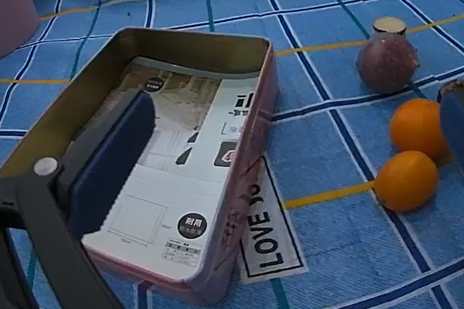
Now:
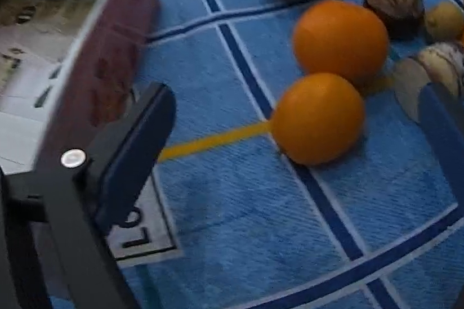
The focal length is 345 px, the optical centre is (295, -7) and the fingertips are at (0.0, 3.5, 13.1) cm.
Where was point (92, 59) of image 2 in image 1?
[249, 137]
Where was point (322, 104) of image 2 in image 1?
[411, 171]
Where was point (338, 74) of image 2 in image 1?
[421, 151]
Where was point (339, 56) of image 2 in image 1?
[422, 138]
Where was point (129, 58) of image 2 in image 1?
[264, 133]
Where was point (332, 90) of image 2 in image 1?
[418, 162]
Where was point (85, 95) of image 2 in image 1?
[244, 163]
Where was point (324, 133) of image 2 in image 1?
[411, 189]
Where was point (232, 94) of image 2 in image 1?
[343, 163]
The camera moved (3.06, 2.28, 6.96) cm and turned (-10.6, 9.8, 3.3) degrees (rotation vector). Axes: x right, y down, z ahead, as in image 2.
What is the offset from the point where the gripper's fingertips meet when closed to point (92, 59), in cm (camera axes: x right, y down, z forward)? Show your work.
In image 1: (249, 137)
Lens distortion: too large to triangulate
Depth by eye ≈ 12.8 cm
Right of the camera ≈ -8.7 cm
Down from the camera ≈ 2.8 cm
From the fingertips = (right, down, depth) - fingertips = (-8.7, 2.8, 12.8) - (0.0, 3.5, 13.1) = (-8.7, -0.7, -0.3) cm
Between the fingers? no
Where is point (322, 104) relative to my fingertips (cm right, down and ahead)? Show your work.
In image 1: (411, 171)
Lens distortion: too large to triangulate
Depth by eye ≈ 12.5 cm
Right of the camera ≈ 1.0 cm
Down from the camera ≈ 4.2 cm
From the fingertips = (right, down, depth) - fingertips = (1.0, 4.2, 12.5) - (0.0, 3.5, 13.1) = (1.0, 0.7, -0.6) cm
Between the fingers? yes
